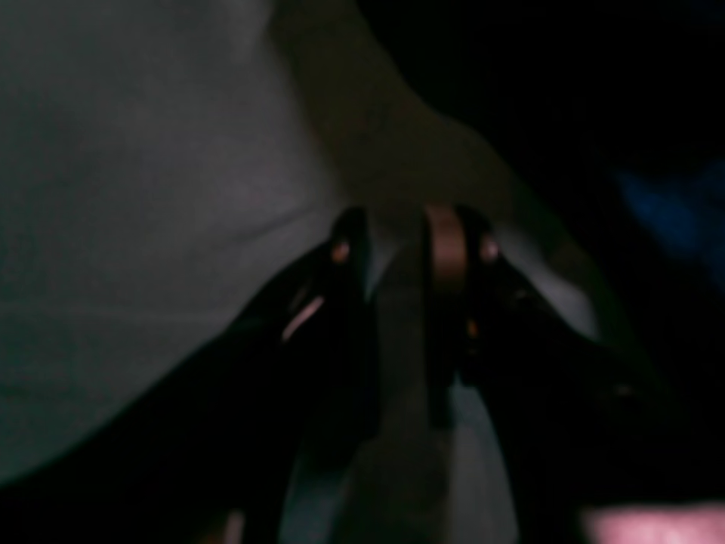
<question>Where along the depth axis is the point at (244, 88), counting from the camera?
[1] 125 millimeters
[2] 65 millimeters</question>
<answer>[1]</answer>
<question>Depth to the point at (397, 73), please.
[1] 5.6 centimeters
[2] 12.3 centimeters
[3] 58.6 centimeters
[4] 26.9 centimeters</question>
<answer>[2]</answer>
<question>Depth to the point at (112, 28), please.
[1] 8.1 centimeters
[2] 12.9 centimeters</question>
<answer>[2]</answer>
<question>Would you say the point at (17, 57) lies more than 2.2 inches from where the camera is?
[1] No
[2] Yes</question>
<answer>[2]</answer>
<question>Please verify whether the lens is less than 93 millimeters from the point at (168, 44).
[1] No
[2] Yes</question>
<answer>[1]</answer>
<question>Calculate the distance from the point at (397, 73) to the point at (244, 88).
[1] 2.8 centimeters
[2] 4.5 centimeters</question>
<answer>[2]</answer>
